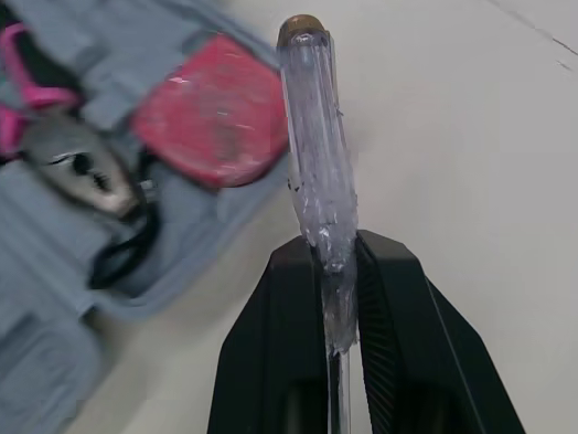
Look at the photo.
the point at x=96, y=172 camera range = 169 millimetres.
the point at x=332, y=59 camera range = 106 millimetres.
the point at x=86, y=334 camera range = 150 millimetres.
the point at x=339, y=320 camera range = 91 millimetres.
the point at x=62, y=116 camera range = 175 millimetres.
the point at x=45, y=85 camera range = 176 millimetres.
